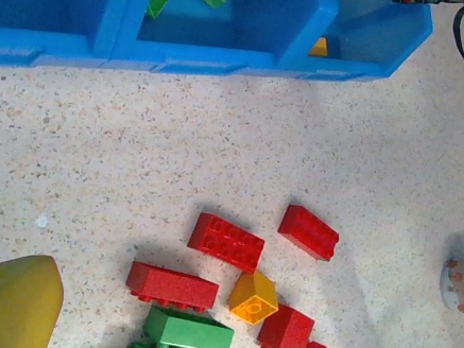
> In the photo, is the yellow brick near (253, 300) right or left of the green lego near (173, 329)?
Right.
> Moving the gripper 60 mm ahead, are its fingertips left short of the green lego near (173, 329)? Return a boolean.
True
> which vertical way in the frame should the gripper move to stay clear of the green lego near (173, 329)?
Up.
